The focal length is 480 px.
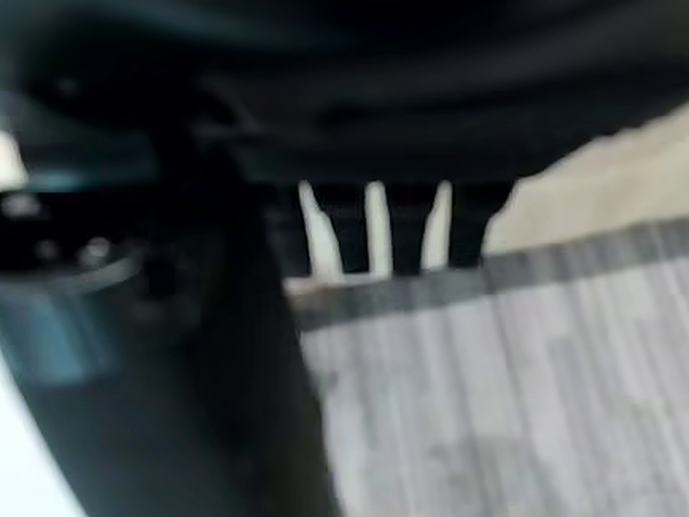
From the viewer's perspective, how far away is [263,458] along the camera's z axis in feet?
0.246

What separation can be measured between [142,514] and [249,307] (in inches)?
1.41

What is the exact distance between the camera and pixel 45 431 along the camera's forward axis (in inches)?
2.66

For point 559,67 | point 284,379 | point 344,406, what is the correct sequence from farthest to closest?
point 344,406 → point 284,379 → point 559,67

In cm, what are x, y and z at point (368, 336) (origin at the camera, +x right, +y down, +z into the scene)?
(3.4, 10.9, 66.4)

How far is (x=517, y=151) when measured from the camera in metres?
0.065

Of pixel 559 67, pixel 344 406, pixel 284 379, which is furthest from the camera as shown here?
pixel 344 406

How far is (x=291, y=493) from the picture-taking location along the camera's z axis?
0.263ft

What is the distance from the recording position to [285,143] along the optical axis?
6.5cm

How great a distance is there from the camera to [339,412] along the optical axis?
0.637 metres

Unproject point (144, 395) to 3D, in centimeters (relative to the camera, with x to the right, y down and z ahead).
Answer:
(-2.5, 1.8, 6.4)

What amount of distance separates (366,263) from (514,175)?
6.6 cm

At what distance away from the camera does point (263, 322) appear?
7.2 centimetres

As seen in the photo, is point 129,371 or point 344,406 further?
point 344,406

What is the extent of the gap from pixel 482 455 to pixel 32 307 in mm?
592

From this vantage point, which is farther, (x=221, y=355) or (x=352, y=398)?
(x=352, y=398)

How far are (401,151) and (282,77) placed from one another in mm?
18

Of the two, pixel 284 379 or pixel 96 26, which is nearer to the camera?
pixel 96 26

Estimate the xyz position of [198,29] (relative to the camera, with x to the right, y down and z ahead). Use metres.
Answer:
(-0.014, -0.023, 0.052)

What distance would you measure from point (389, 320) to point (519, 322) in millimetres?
178

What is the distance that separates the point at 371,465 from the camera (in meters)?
0.598

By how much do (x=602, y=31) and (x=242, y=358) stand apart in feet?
0.197

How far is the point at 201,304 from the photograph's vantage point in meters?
0.064
